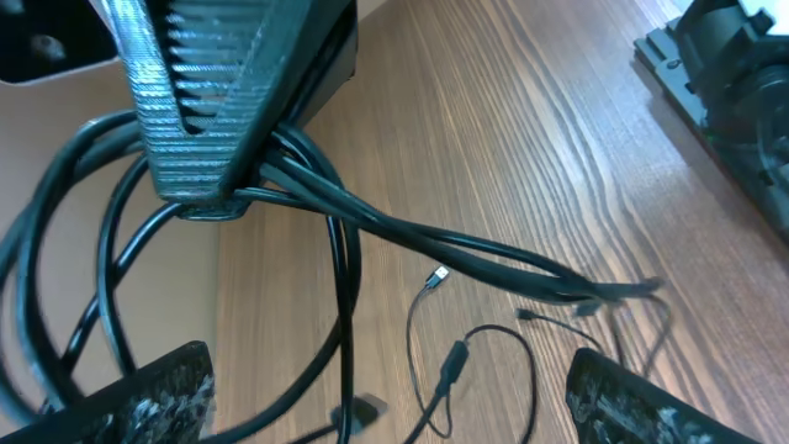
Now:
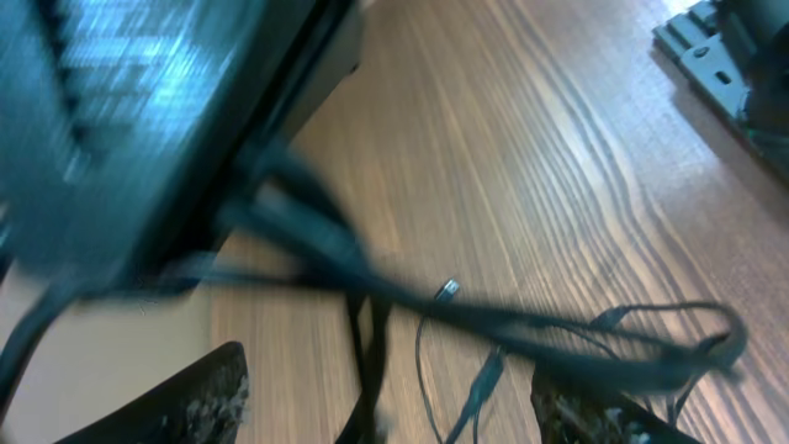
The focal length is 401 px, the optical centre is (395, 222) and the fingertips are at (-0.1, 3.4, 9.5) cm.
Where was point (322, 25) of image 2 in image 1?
[329, 48]
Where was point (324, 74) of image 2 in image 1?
[330, 81]
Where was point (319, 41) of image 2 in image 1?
[327, 59]
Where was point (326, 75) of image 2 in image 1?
[330, 82]
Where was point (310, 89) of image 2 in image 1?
[319, 91]
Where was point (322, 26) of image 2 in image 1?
[329, 49]
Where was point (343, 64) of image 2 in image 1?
[343, 73]
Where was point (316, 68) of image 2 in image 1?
[324, 77]
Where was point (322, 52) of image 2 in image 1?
[329, 66]
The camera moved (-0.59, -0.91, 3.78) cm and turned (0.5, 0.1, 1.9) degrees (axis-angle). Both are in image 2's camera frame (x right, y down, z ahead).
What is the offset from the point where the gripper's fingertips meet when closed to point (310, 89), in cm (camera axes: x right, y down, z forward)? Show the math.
In image 1: (319, 91)
Lens distortion: small, but the point shifts too little to triangulate reliably
Depth ~ 8.1 cm
Right of the camera = (x - centre x) * depth / focal length = (310 - 395) * 8.1 / 401 = -1.7 cm
Down from the camera = (y - centre y) * depth / focal length = (89 - 222) * 8.1 / 401 = -2.7 cm
Offset = (right, down, depth) - fingertips = (-1.7, -2.7, 8.1) - (-0.1, 3.4, 9.5) = (-1.6, -6.1, -1.4) cm
Between the fingers? no
